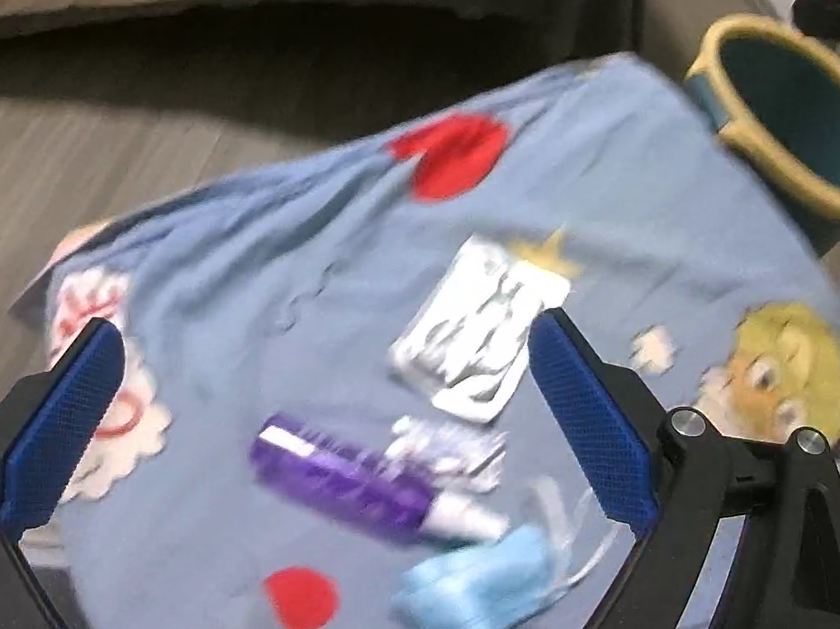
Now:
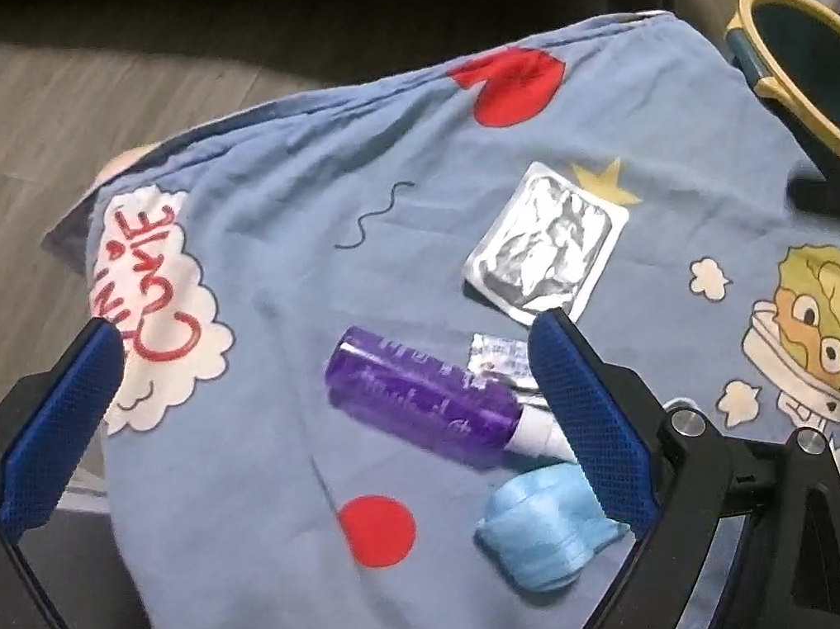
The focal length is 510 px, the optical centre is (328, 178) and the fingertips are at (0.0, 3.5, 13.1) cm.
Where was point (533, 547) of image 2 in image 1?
[446, 622]
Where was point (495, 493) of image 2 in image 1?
[410, 571]
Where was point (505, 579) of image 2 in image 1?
out of view
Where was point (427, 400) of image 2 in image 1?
[344, 484]
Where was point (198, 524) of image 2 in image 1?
[143, 585]
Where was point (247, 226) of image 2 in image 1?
[185, 309]
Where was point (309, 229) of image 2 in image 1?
[243, 313]
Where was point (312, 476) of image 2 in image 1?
[241, 547]
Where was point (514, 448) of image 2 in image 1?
[427, 531]
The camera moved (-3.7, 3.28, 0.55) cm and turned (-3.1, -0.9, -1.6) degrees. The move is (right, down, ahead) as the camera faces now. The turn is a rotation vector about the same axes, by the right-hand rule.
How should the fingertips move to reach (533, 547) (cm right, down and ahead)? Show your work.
Same point in image 1: (446, 622)
Lens distortion: too large to triangulate
Depth ~ 15.2 cm
Right of the camera ~ 8.3 cm
Down from the camera ~ 14.9 cm
Offset = (right, down, depth) - fingertips = (8.3, 14.9, 15.2) - (0.0, 3.5, 13.1) = (8.3, 11.4, 2.1) cm
Would the fingertips close on that exact spot? no
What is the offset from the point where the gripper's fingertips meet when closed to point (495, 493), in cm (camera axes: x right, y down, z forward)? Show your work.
Same point in image 1: (410, 571)
Lens distortion: too large to triangulate
Depth ~ 17.7 cm
Right of the camera ~ 7.1 cm
Down from the camera ~ 13.3 cm
Offset = (right, down, depth) - fingertips = (7.1, 13.3, 17.7) - (0.0, 3.5, 13.1) = (7.1, 9.8, 4.6) cm
Would the fingertips close on that exact spot? no
